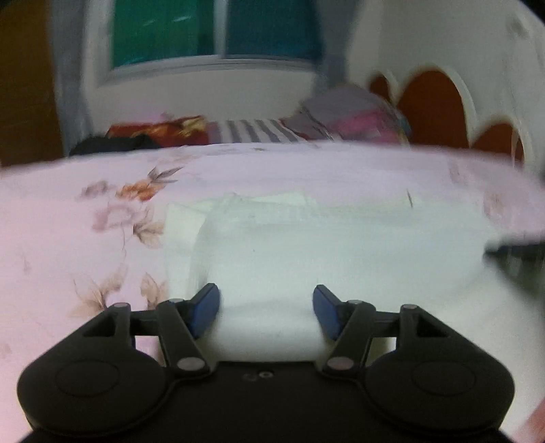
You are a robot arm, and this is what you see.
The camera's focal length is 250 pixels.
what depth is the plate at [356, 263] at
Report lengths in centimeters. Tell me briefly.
I can't tell, because I don't see any plate.
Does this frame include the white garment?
yes
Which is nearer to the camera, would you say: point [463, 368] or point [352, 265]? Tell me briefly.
Looking at point [463, 368] and point [352, 265], what sits nearer the lens is point [463, 368].
